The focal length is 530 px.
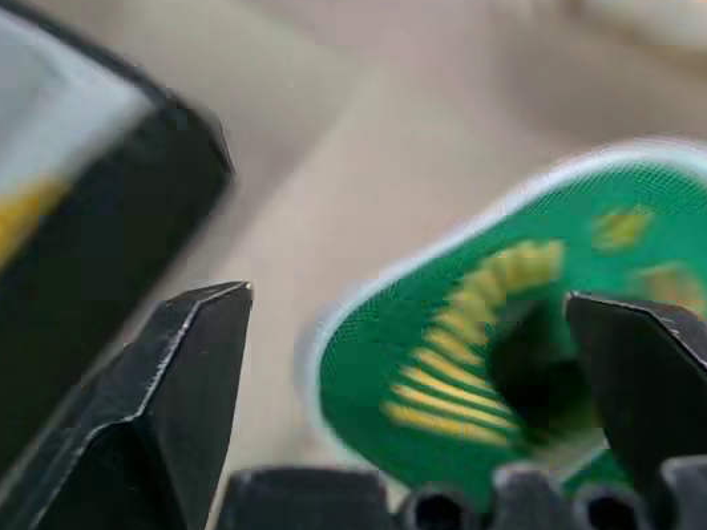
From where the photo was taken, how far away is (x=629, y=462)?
0.258 ft

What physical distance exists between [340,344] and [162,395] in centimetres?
6.2

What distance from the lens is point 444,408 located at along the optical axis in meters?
0.120

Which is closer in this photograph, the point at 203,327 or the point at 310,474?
the point at 310,474

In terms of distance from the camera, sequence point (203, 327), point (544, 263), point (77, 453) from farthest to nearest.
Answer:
1. point (544, 263)
2. point (203, 327)
3. point (77, 453)

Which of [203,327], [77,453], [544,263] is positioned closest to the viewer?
[77,453]

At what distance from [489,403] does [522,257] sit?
0.115 ft

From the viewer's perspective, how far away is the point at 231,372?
89 mm

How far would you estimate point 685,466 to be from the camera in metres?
0.052

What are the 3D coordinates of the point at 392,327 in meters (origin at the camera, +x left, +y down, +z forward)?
(-0.009, 0.014, 0.118)

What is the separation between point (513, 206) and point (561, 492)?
86 mm

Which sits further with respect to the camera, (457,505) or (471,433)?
(471,433)

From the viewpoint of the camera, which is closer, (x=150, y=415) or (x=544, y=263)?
(x=150, y=415)

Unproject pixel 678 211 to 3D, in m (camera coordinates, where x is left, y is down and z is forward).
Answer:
(-0.080, -0.013, 0.126)

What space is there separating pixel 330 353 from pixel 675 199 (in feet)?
0.304

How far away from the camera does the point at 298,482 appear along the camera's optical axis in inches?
2.14

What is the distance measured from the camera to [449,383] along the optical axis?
0.393 feet

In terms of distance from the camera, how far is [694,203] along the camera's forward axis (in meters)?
0.126

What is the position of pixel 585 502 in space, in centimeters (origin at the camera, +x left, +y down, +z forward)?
(-2.5, 2.6, 5.5)

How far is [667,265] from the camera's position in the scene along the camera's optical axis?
0.414 feet

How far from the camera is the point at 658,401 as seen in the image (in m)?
0.072

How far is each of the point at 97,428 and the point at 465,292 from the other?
82 millimetres
